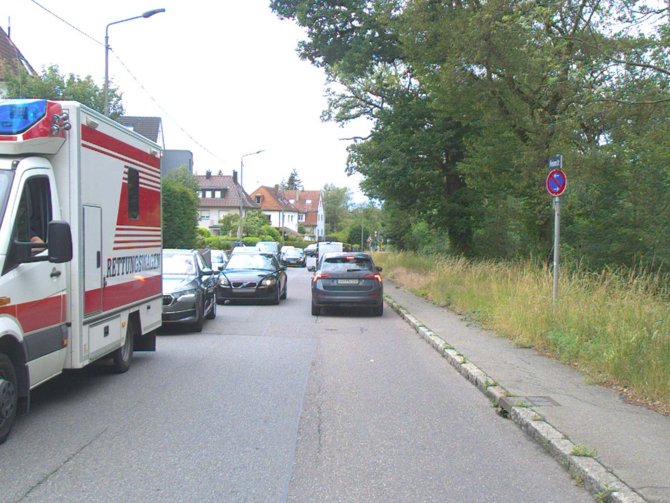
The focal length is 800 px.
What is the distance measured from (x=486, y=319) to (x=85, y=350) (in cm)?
953

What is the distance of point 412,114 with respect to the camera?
3446 centimetres

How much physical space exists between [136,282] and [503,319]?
7.38 m

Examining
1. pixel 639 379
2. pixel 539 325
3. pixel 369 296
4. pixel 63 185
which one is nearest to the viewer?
pixel 63 185

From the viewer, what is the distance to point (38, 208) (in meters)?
7.58

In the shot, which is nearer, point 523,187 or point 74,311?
point 74,311

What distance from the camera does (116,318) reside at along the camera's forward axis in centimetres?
887

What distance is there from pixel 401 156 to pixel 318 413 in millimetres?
26565

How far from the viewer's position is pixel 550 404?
7.67 meters

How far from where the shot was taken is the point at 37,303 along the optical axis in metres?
6.82

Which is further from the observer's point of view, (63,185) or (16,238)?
(63,185)

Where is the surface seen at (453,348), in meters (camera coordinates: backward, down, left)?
(-11.95, 1.39, -1.78)

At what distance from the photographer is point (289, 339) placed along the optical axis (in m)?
14.1

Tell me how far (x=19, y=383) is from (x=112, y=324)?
2300 mm

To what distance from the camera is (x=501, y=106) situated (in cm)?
2598

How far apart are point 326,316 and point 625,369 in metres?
10.8

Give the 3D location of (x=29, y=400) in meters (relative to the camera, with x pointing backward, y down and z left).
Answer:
(-6.66, 1.17, 2.52)

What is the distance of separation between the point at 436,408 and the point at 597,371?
285 centimetres

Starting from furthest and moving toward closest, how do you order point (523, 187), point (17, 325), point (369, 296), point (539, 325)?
point (523, 187) > point (369, 296) > point (539, 325) > point (17, 325)

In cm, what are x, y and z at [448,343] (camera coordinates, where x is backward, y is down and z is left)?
(-1264, 139, -180)

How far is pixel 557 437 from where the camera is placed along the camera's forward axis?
6301 mm

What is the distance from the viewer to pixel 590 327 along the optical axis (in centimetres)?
1050

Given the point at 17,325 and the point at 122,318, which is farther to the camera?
the point at 122,318
